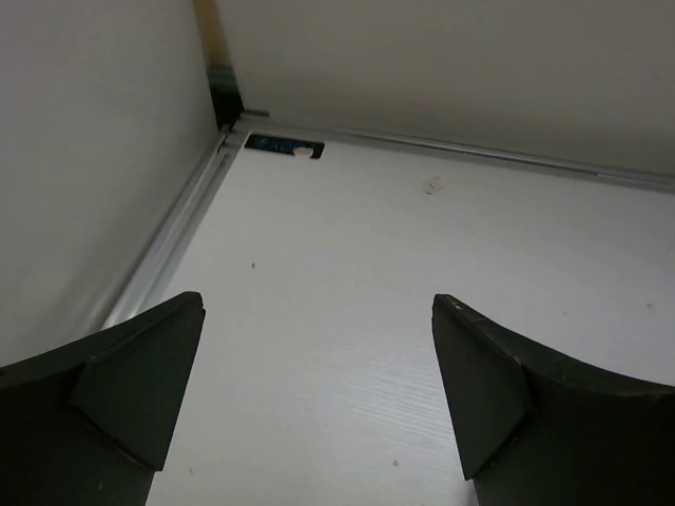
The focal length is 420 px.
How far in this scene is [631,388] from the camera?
0.064 m

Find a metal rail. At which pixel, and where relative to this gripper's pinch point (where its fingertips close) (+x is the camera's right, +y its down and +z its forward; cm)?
[170,242], offset (-18.9, -3.4, 35.5)

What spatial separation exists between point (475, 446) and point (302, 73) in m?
0.544

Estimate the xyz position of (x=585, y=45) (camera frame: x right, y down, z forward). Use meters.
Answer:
(0.273, -0.225, 0.436)

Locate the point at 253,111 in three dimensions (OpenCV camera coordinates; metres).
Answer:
(-0.116, -0.223, 0.631)

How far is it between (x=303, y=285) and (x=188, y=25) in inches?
13.86

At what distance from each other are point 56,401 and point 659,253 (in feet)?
1.857

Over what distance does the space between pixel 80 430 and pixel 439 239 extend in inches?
17.26

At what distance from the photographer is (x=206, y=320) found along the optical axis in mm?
434

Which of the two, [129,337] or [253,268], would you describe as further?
[253,268]

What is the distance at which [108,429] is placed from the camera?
0.089 metres

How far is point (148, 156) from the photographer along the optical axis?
19.36 inches

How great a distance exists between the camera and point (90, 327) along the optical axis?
46.0 centimetres

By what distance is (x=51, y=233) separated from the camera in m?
0.383

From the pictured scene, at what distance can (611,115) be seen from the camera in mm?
489

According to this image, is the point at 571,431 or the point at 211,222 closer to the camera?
the point at 571,431

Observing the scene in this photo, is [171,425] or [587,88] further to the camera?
[587,88]

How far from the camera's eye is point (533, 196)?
1.666ft
